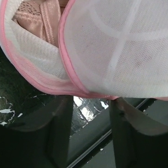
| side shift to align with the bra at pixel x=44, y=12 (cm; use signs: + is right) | -4.2 |
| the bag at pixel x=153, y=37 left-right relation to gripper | right |
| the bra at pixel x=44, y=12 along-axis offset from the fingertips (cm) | 5.9 |
